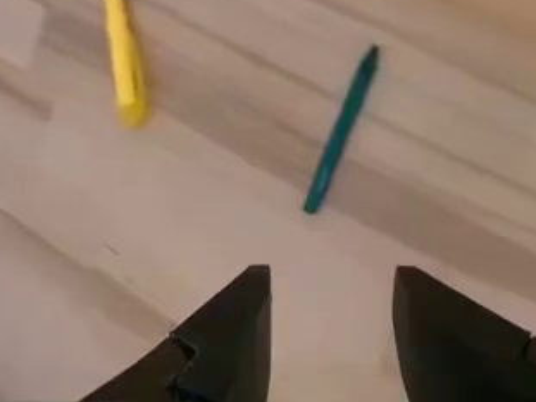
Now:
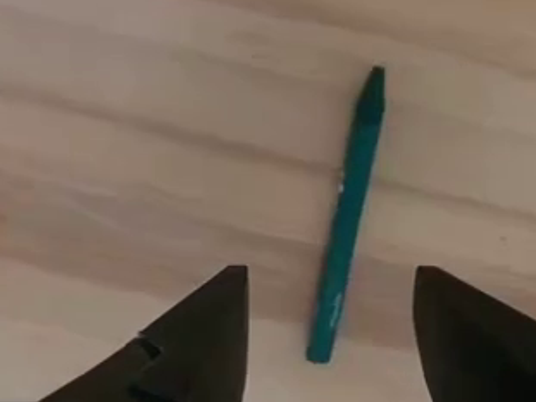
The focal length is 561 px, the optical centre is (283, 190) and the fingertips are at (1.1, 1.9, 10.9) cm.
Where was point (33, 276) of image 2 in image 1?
[177, 126]
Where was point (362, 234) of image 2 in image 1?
[348, 141]
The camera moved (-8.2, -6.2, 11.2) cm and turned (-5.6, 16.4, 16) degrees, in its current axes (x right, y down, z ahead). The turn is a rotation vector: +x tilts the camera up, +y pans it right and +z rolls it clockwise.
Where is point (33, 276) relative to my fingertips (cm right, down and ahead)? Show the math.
Same point in image 1: (177, 126)
Lens distortion: small
With the camera's turn undone = (177, 126) rotated by (5.6, -16.4, -16) degrees = (-29, 120)
Parallax in y = 120 - 276 = -156 px
Pixels from centre = 120 - 190 = -70 px
Depth = (focal length * move down - pixels from centre * move ahead) / parallax = (561 * (-6.2) - (-70) * 11.2) / (-156) = (-3478.2 - (-784)) / (-156) = -2694.2 / (-156) = 17.3 cm
Right of the camera = (x - centre x) * depth / focal length = (33 - 283) * 17.3 / 561 = -7.7 cm
Down from the camera = (y - centre y) * depth / focal length = (276 - 190) * 17.3 / 561 = 2.7 cm
Offset = (right, down, depth) - fingertips = (-7.7, 2.7, 17.3) - (1.1, 1.9, 10.9) = (-8.8, 0.8, 6.4) cm
Is that point where the fingertips would close? no
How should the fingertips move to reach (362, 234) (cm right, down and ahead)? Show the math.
Same point in image 1: (348, 141)
Lens distortion: small
With the camera's turn undone = (348, 141) rotated by (5.6, -16.4, -16) degrees = (163, 91)
Parallax in x = 163 - 362 = -199 px
Pixels from centre = 163 - 283 = -120 px
Depth = (focal length * move right - pixels from centre * move ahead) / parallax = (561 * (-8.2) - (-120) * 11.2) / (-199) = (-4600.2 - (-1344)) / (-199) = -3256.2 / (-199) = 16.4 cm
Right of the camera = (x - centre x) * depth / focal length = (362 - 283) * 16.4 / 561 = 2.3 cm
Down from the camera = (y - centre y) * depth / focal length = (234 - 190) * 16.4 / 561 = 1.3 cm
Offset = (right, down, depth) - fingertips = (2.3, 1.3, 16.4) - (1.1, 1.9, 10.9) = (1.2, -0.6, 5.5) cm
Is that point where the fingertips would close? no
